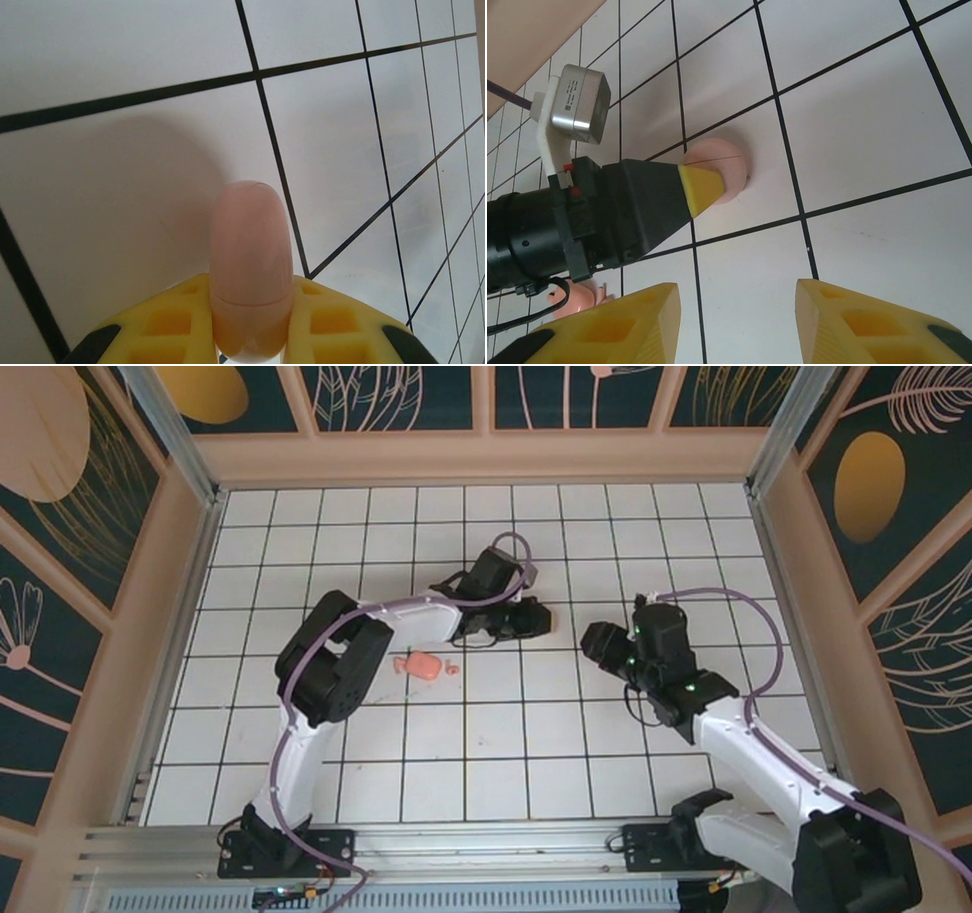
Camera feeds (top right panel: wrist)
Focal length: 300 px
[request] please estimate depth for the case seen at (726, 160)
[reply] 23 cm
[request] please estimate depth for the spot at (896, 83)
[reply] 19 cm
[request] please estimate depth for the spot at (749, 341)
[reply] 21 cm
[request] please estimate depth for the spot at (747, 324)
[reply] 22 cm
